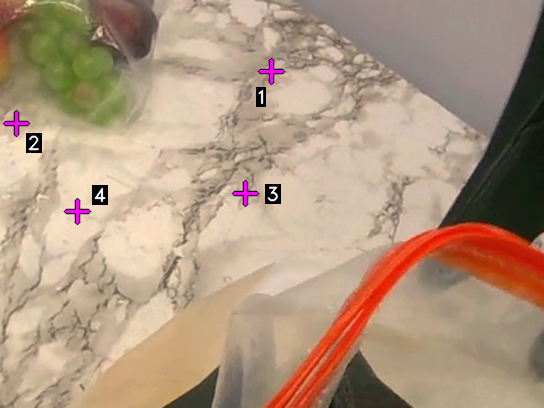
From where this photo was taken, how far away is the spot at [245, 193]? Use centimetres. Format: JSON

{"result_cm": 46.0}

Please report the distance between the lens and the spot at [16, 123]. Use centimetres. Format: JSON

{"result_cm": 42.5}

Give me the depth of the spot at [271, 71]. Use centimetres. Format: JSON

{"result_cm": 58.0}

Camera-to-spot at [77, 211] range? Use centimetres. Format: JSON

{"result_cm": 39.4}

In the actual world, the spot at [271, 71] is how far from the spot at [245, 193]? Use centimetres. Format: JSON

{"result_cm": 16.8}

